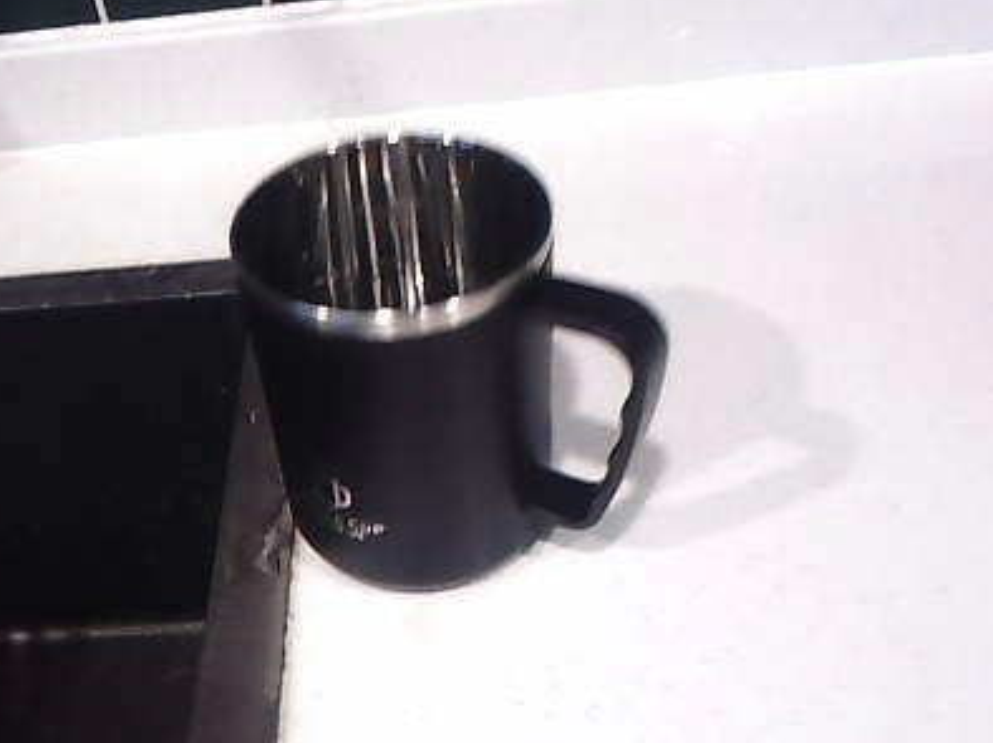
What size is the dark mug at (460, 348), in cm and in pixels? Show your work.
True size ≈ 12.5 cm
Edges: (412, 136), (508, 556)
Apparent size = √((508 - 412)² + (556 - 136)²) = 431 px
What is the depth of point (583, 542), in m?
0.35
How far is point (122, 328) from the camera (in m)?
0.47
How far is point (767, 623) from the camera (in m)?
0.32
